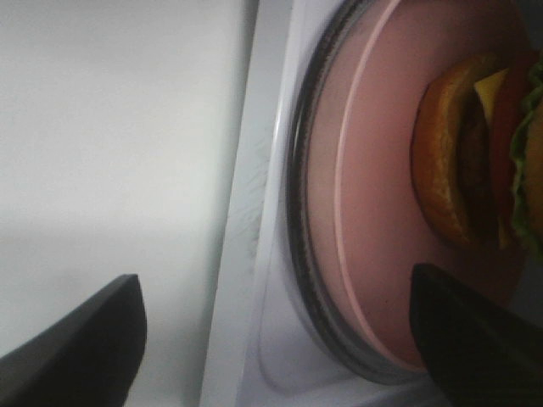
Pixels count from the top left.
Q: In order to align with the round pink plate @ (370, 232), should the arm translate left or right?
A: right
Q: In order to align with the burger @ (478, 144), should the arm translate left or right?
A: right
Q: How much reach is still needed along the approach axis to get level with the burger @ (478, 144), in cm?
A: 10.2
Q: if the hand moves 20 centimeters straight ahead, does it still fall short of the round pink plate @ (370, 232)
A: no
